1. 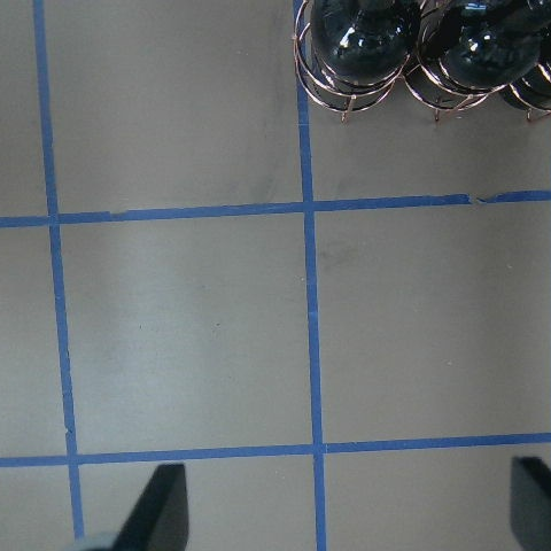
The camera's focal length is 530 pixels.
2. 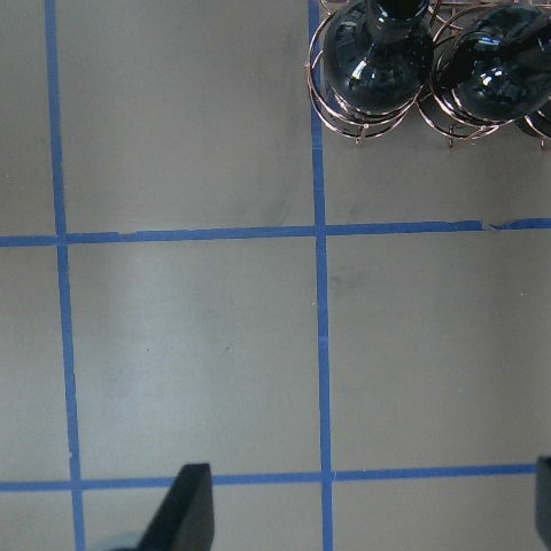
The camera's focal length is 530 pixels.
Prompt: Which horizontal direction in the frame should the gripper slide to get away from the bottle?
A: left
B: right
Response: A

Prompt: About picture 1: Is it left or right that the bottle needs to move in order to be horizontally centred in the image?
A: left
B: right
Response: A

